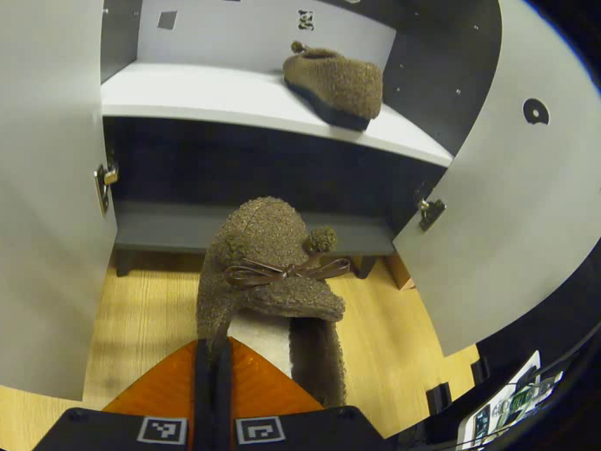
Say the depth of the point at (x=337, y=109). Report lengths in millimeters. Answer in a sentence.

The point at (x=337, y=109) appears at a camera distance of 252 mm.

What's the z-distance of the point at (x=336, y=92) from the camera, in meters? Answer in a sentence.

In this image, the depth of the point at (x=336, y=92) is roughly 0.242 m.

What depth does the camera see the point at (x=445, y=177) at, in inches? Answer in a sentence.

From the lens, the point at (x=445, y=177) is about 15.3 in away.

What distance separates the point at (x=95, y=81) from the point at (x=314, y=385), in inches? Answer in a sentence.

The estimated distance from the point at (x=314, y=385) to the point at (x=95, y=81) is 12.3 in.

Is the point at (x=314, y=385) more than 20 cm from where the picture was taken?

No

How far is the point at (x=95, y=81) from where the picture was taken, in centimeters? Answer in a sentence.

The point at (x=95, y=81) lies at roughly 15.9 cm from the camera.

